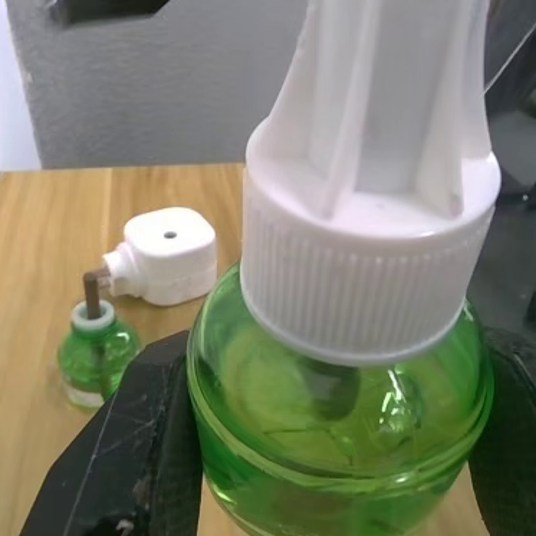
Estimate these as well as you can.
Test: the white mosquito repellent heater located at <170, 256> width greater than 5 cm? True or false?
True.

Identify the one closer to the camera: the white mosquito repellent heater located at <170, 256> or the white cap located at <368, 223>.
It's the white cap.

